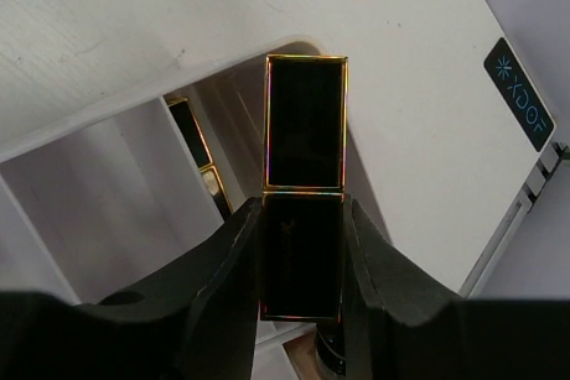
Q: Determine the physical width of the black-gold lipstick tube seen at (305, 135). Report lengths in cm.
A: Approximately 2.3 centimetres.
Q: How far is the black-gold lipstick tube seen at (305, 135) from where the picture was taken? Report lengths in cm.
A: Approximately 13.6 centimetres.
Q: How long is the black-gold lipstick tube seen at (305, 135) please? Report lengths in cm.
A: Approximately 7.4 centimetres.
